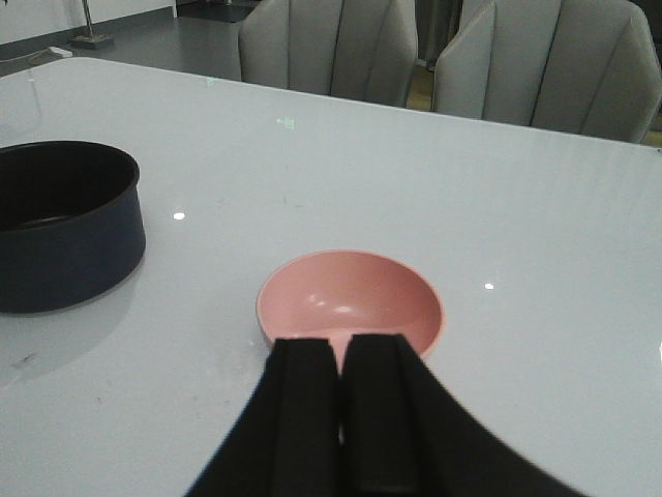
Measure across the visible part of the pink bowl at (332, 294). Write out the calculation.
Actual size ≈ 13.2 cm
Opposite edges: (258, 317), (438, 297)
Size in the image = √((438 - 258)² + (317 - 297)²) = 181 px
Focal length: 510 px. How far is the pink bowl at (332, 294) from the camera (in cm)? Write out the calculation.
Distance from the camera = focal length × actual size / size in the image = 510 × 13.2 / 181 = 37.2 cm
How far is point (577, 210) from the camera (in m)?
0.61
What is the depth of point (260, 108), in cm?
86.7
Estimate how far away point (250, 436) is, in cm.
8.1
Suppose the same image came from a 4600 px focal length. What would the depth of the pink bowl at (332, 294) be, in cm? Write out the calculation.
Distance from the camera = focal length × actual size / size in the image = 4600 × 13.2 / 181 = 335.5 cm
